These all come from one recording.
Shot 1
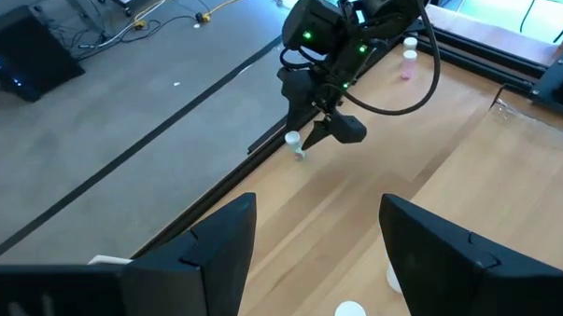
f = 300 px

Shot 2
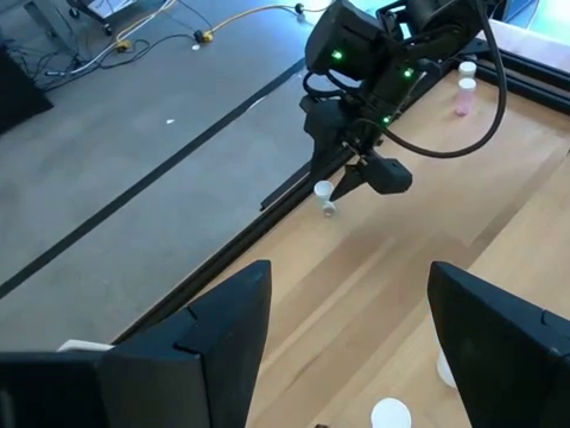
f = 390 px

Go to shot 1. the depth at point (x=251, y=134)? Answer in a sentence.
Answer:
Measured from the camera, point (x=251, y=134) is 1.79 meters away.
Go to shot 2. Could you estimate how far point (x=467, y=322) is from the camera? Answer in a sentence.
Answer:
Point (x=467, y=322) is at a depth of 0.08 meters.
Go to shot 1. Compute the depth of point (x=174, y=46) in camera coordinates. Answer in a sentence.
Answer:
Along the camera's viewing axis, point (x=174, y=46) is 2.48 meters out.
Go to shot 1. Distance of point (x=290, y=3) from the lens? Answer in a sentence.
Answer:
Measured from the camera, point (x=290, y=3) is 2.54 meters away.
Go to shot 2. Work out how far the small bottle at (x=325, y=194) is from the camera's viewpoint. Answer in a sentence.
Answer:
The camera sees the small bottle at (x=325, y=194) at a depth of 0.55 meters.
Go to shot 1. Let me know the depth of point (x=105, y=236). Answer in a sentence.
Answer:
The distance between the camera and point (x=105, y=236) comes out to 1.58 meters.
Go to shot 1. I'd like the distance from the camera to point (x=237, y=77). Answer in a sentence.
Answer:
The distance from the camera to point (x=237, y=77) is 2.12 meters.
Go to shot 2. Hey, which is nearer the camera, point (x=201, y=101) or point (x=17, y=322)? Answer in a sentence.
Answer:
Between point (x=201, y=101) and point (x=17, y=322), the lens is nearest to point (x=17, y=322).
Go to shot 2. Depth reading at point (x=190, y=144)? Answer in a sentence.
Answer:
Along the camera's viewing axis, point (x=190, y=144) is 2.08 meters out.
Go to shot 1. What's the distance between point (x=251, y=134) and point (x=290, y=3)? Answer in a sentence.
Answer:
The distance from point (x=251, y=134) to point (x=290, y=3) is 1.41 meters.
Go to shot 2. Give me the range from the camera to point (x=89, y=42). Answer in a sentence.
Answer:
The z-distance from the camera to point (x=89, y=42) is 2.94 meters.
